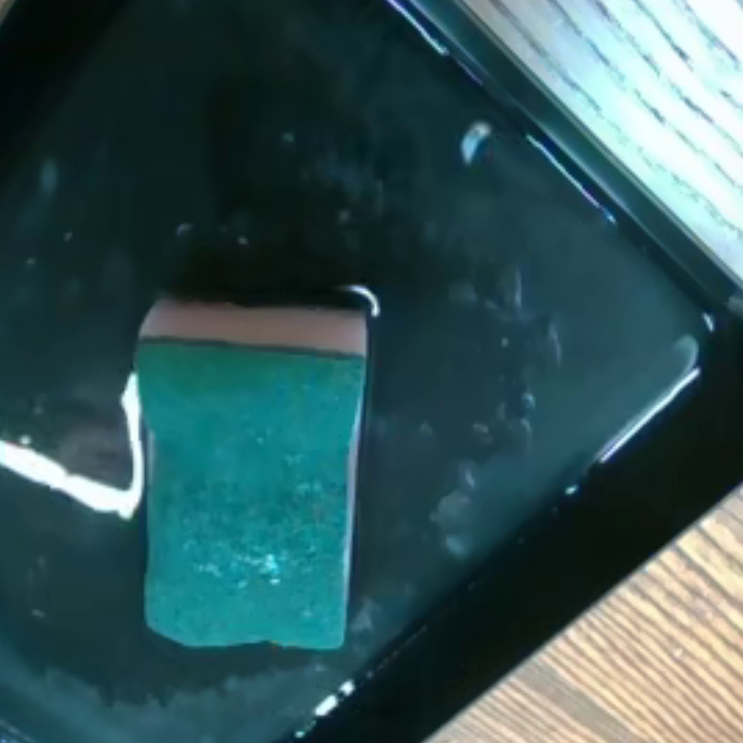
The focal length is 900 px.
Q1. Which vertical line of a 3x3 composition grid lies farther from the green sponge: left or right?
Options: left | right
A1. right

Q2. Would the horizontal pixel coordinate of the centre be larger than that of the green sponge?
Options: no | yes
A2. yes

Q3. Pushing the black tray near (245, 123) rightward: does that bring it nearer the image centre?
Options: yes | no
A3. yes

